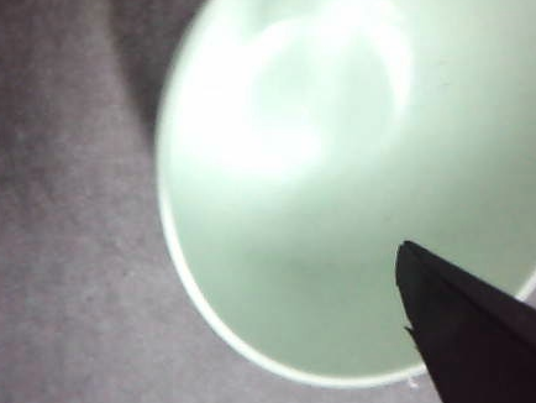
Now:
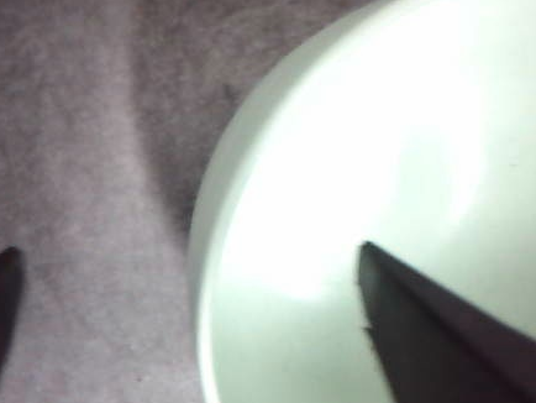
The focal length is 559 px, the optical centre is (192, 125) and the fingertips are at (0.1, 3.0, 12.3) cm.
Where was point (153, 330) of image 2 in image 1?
[135, 230]
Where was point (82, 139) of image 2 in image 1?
[68, 57]
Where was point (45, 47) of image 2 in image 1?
out of view
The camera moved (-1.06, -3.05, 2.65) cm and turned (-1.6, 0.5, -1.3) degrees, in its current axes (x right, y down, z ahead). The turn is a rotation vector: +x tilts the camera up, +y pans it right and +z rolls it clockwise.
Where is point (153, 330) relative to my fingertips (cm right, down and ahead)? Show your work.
Match in image 1: (135, 230)
Lens distortion: small
Corrected for the turn = (135, 230) rotated by (1.6, -0.5, 1.3) degrees = (128, 213)
Parallax in y = 213 - 330 = -117 px
Pixels from centre = 213 - 125 = 88 px
Depth = (focal length * move down - pixels from centre * move ahead) / parallax = (559 * (-3.05) - 88 * 2.65) / (-117) = (-1704.95 - 233.2) / (-117) = -1938.15 / (-117) = 16.6 cm
Right of the camera = (x - centre x) * depth / focal length = (153 - 192) * 16.6 / 559 = -1.2 cm
Down from the camera = (y - centre y) * depth / focal length = (330 - 125) * 16.6 / 559 = 6.1 cm
Offset = (right, down, depth) - fingertips = (-1.2, 6.1, 16.6) - (0.1, 3.0, 12.3) = (-1.3, 3.1, 4.3) cm
Between the fingers? no
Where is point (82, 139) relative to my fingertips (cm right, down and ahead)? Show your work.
Match in image 1: (68, 57)
Lens distortion: small
Corrected for the turn = (68, 57) rotated by (1.6, -0.5, 1.3) degrees = (64, 38)
Parallax in y = 38 - 139 = -101 px
Pixels from centre = 38 - 125 = -87 px
Depth = (focal length * move down - pixels from centre * move ahead) / parallax = (559 * (-3.05) - (-87) * 2.65) / (-101) = (-1704.95 - (-230.55)) / (-101) = -1474.4 / (-101) = 14.6 cm
Right of the camera = (x - centre x) * depth / focal length = (82 - 192) * 14.6 / 559 = -2.9 cm
Down from the camera = (y - centre y) * depth / focal length = (139 - 125) * 14.6 / 559 = 0.4 cm
Offset = (right, down, depth) - fingertips = (-2.9, 0.4, 14.6) - (0.1, 3.0, 12.3) = (-3.0, -2.6, 2.3) cm
Between the fingers? no
